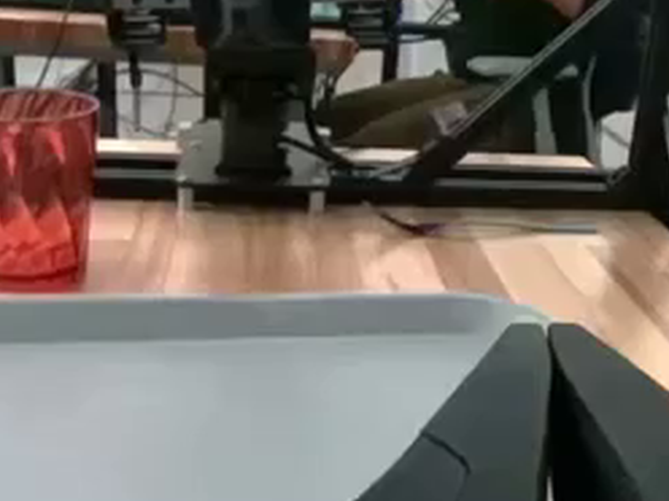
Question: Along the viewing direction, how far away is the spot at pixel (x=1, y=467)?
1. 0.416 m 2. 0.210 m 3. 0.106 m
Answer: 1

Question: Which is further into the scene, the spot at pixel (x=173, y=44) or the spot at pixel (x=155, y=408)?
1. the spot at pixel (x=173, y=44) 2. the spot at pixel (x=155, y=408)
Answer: 1

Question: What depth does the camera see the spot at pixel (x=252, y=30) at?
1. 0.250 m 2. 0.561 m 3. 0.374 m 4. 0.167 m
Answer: 2

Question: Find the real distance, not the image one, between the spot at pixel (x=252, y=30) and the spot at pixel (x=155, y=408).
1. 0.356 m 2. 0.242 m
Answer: 2

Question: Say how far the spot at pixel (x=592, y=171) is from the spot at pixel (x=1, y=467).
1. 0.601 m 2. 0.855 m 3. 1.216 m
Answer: 1

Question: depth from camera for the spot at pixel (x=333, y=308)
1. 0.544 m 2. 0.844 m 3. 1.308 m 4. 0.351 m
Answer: 1

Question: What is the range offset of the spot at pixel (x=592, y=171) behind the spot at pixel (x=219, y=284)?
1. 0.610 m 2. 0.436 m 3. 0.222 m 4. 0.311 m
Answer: 3

